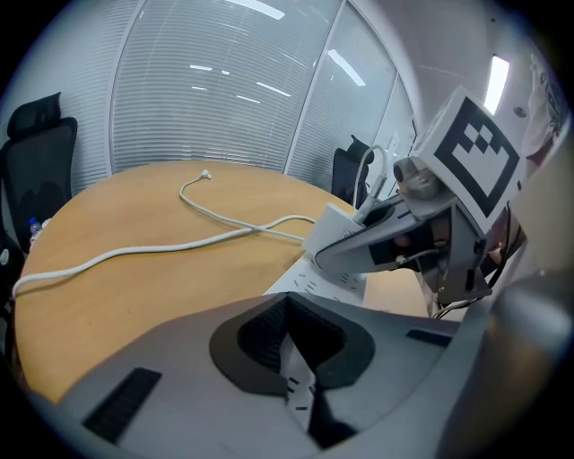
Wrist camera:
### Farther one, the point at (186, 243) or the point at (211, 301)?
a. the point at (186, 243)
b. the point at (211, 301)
a.

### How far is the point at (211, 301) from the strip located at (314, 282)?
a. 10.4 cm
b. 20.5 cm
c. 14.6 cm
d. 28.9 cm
a.

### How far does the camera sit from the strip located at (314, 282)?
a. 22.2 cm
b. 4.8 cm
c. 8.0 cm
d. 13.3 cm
d.

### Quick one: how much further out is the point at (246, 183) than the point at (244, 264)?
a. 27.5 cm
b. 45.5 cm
a.

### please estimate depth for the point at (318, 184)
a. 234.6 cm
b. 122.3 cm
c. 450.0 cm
b.

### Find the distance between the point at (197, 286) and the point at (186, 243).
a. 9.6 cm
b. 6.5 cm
b.

